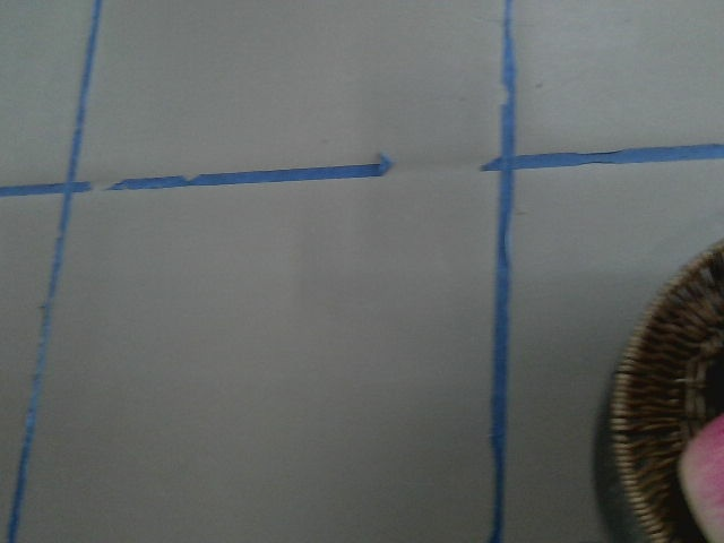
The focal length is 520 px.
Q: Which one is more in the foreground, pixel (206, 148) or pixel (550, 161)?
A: pixel (550, 161)
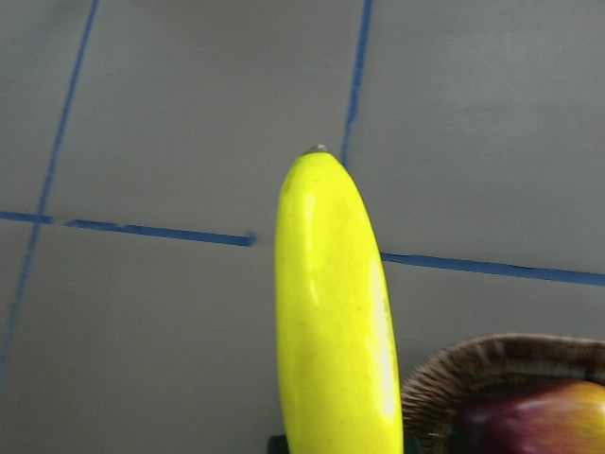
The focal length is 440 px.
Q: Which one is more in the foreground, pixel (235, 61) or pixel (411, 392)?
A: pixel (411, 392)
